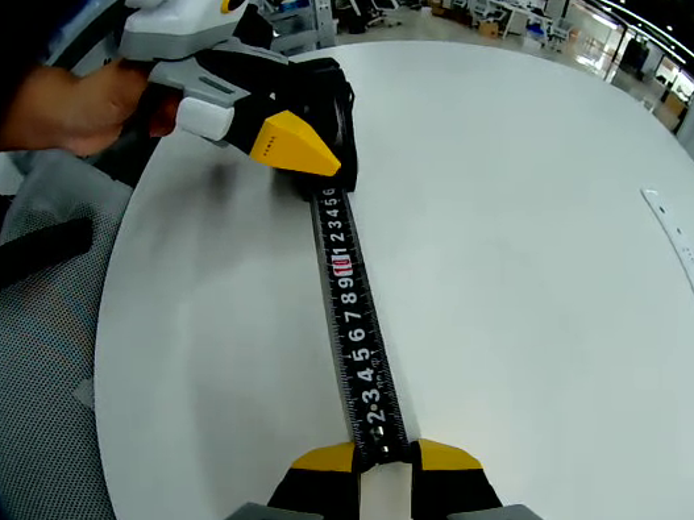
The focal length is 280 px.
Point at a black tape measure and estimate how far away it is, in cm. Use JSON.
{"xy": [373, 410], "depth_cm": 11.2}
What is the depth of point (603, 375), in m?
0.136
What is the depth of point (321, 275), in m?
0.148
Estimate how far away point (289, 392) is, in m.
0.137
